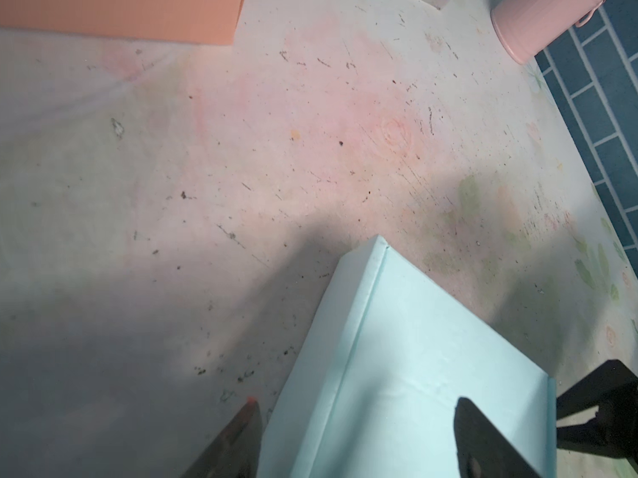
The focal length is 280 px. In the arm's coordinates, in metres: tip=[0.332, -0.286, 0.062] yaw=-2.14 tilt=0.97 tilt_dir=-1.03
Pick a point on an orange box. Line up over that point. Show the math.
Orange box: at (184, 6)
Spot straight below the gripper: (337, 409)
Offset right in the image ≈ -0.075 m
Offset up in the image ≈ 0.164 m
Image right, in the arm's axes = (cos(yaw), sin(yaw)) = (cos(-2.14), sin(-2.14)) = (-0.539, -0.842)
Image up, in the arm's axes = (-sin(yaw), cos(yaw)) = (0.842, -0.539)
Move = offset right · image right + offset up · image up = -0.075 · (-0.539, -0.842) + 0.164 · (0.842, -0.539) = (0.179, -0.025) m
New position = tip + move = (0.332, -0.286) + (0.179, -0.025) = (0.511, -0.311) m
Length of the move = √(0.179² + (-0.025)²) = 0.181 m
Already lined up (within 0.02 m)? 0.181 ≥ 0.02, so no
